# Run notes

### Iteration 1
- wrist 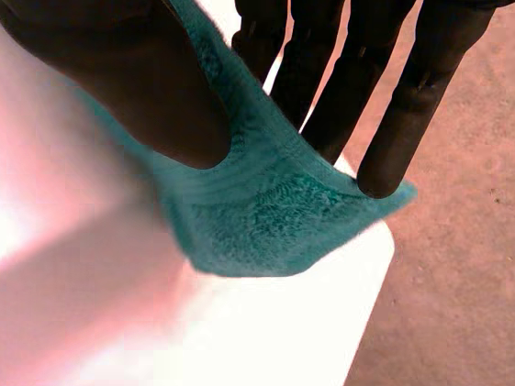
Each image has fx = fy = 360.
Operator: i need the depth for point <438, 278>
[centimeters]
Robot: 76.4 cm

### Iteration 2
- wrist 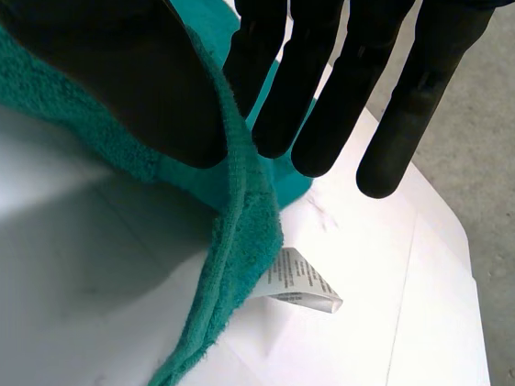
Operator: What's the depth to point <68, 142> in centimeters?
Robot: 17.8 cm
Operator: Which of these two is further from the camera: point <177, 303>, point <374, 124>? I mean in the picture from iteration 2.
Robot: Point <374, 124>
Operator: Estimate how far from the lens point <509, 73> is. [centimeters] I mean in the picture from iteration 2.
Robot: 52.4 cm

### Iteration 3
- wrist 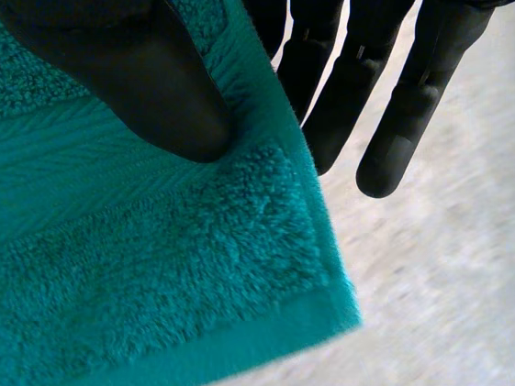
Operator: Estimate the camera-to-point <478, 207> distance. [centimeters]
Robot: 77.2 cm
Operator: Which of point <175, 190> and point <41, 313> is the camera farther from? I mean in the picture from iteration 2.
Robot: Point <175, 190>
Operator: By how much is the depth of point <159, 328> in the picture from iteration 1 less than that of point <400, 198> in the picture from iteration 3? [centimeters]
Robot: 37.0 cm
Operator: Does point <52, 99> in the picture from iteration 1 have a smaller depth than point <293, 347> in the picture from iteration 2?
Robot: No
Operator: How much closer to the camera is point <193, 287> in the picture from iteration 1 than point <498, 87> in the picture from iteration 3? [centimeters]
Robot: 44.0 cm
